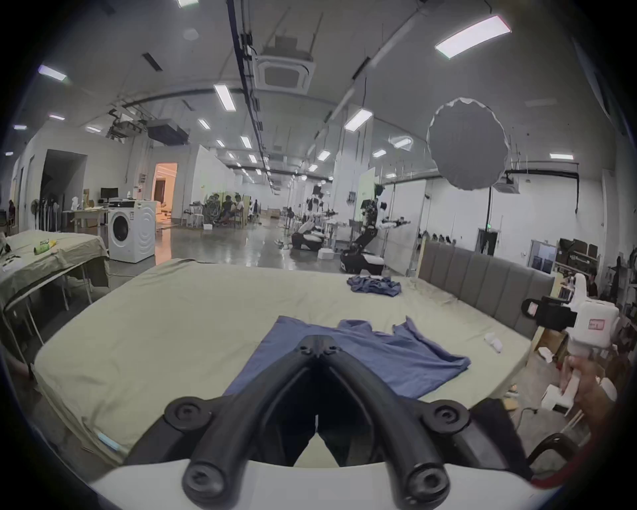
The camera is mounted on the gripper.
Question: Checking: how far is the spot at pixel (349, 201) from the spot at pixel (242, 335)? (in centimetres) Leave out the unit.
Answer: 644.4

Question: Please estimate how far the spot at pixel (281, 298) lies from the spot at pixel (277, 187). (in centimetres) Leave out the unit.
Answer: 757.5

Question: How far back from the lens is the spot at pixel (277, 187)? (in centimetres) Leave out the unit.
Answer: 754.5

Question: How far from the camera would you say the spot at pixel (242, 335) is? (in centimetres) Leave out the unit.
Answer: 50.2

